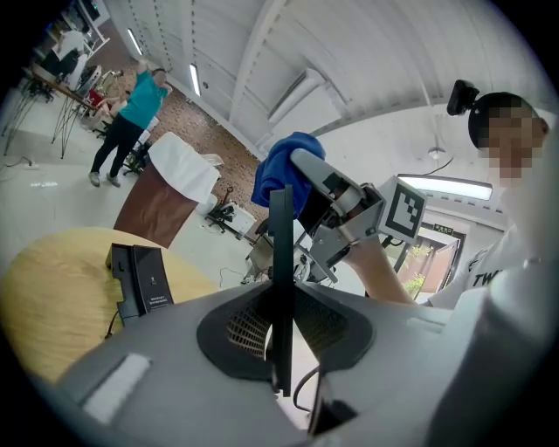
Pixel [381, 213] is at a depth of 12 cm.
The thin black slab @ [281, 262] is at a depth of 10 cm.
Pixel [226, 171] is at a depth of 389 cm.
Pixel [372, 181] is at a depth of 239 cm.
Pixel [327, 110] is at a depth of 139 cm.
